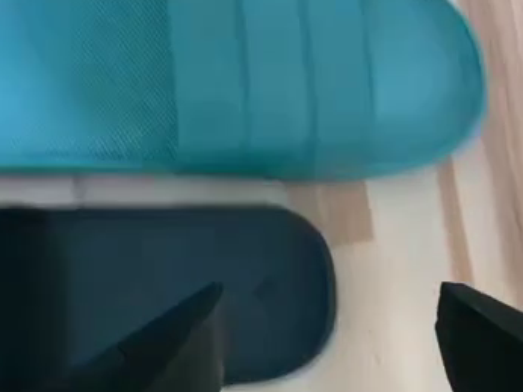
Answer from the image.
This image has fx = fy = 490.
Would a left-to-right scan of this photo reach the black slide seen at x=50, y=277 before the carried teal slide seen at x=272, y=61? Answer: yes
False or true: from the camera, it is false that the black slide seen at x=50, y=277 is left of the carried teal slide seen at x=272, y=61? Answer: false
